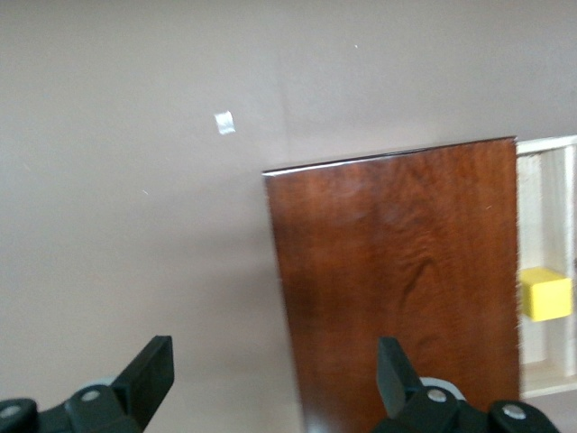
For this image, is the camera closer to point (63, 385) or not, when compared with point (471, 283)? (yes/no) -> no
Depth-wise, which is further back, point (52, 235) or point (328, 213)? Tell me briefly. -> Point (52, 235) is further away.
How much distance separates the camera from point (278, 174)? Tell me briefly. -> Roughly 34.7 centimeters from the viewpoint.
